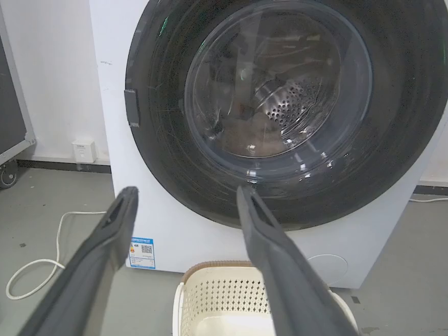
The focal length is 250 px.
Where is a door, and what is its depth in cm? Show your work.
Pixel: (407, 118)
Opposite edges: (127, 114), (441, 114)
Span in the image = 441 - 127 = 314 px
Real span ≈ 48.8 cm
Distance = focal length * real span / span in the image = 250 * 48.8 / 314 = 38.9 cm
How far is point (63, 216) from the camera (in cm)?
90.5
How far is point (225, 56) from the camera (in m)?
0.427
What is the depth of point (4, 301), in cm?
62.1
